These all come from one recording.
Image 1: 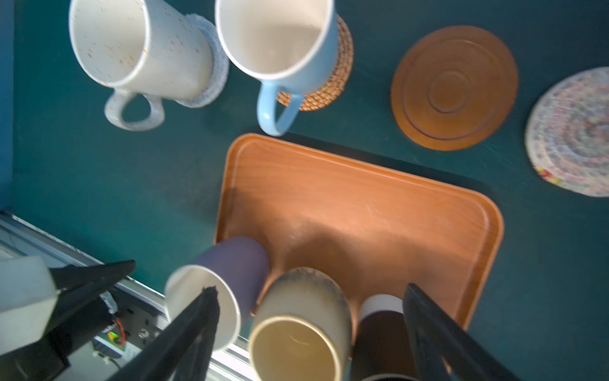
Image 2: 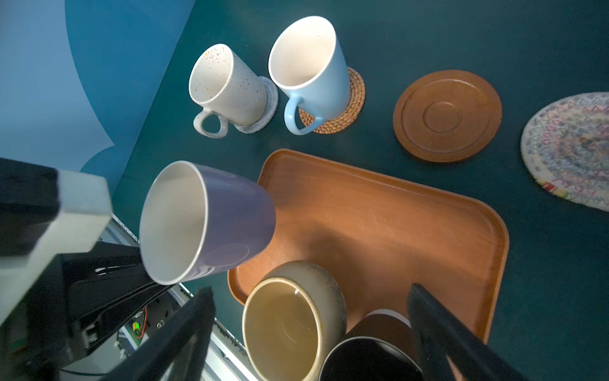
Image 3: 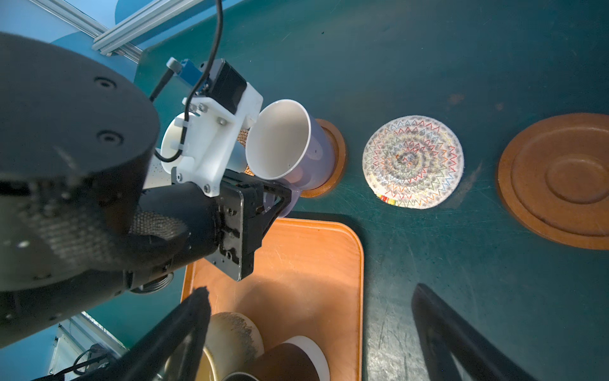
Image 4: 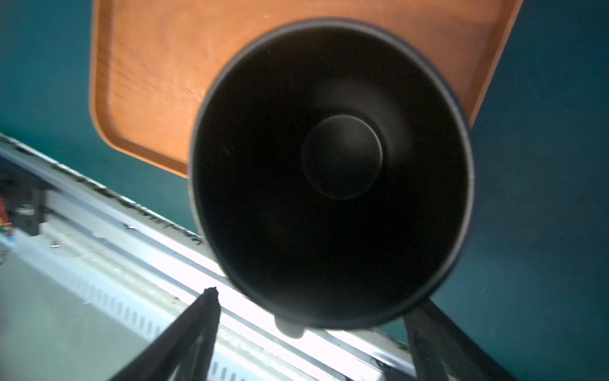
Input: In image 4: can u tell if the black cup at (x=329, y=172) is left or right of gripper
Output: right
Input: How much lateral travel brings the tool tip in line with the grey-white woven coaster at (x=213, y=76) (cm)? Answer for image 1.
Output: left 11.3
